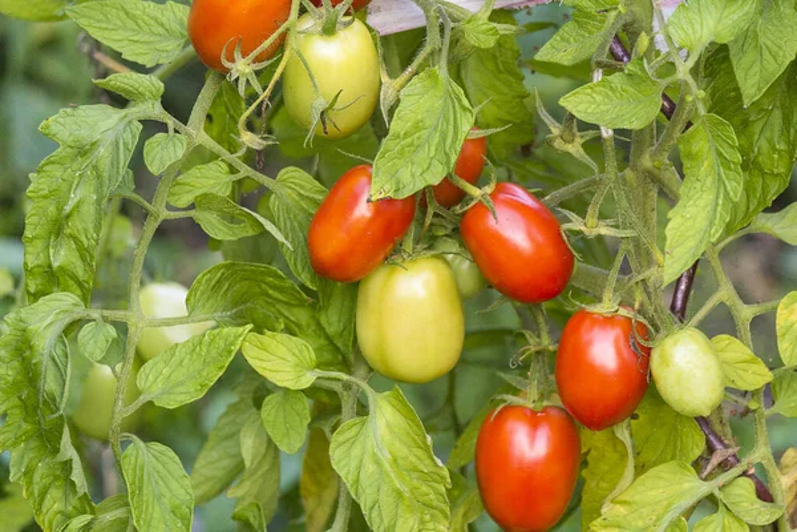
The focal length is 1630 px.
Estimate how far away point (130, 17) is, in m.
0.829
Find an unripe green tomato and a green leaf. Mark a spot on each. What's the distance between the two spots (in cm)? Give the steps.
Unripe green tomato: pixel (411, 319), depth ≈ 83.8 cm
Green leaf: pixel (76, 194), depth ≈ 77.8 cm
Offset in the image plane ≈ 17.2 cm
Depth offset = 83.8 - 77.8 = 6.0 cm
Distance = sqrt(offset in the image plane^2 + depth offset^2) = sqrt(17.2^2 + 6.0^2) = 18.2 cm
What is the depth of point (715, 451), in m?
0.853
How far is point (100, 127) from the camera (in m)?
0.784
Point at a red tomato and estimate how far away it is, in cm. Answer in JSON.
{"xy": [602, 369], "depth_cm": 81.3}
